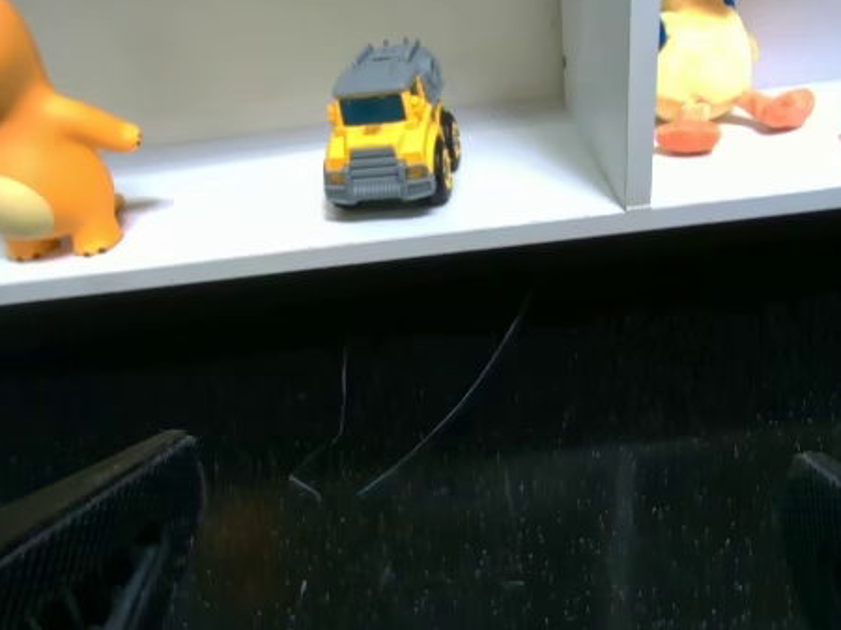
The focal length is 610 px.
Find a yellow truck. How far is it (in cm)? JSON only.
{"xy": [389, 129], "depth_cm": 31.2}
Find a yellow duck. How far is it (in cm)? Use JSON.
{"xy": [709, 51], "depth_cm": 33.1}
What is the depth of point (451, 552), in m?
0.256
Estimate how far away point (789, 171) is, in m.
0.300
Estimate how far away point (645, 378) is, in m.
0.330
